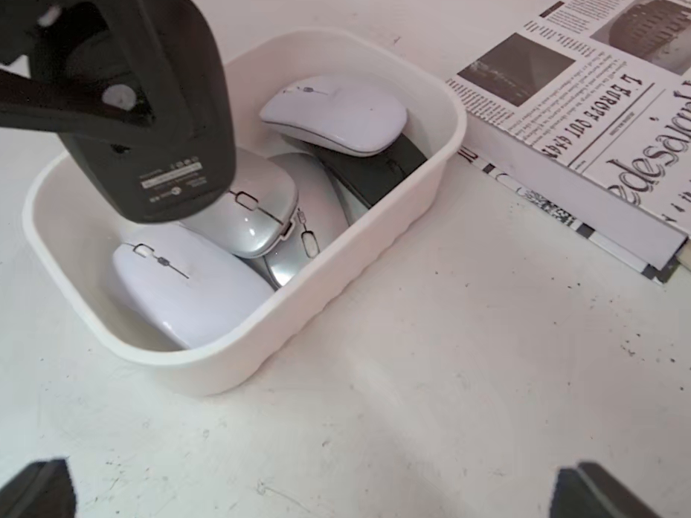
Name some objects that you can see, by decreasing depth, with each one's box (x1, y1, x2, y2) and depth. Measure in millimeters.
white computer mouse: [259, 74, 408, 157], 343 mm
white computer mouse: [261, 153, 348, 287], 312 mm
white computer mouse: [112, 224, 273, 349], 275 mm

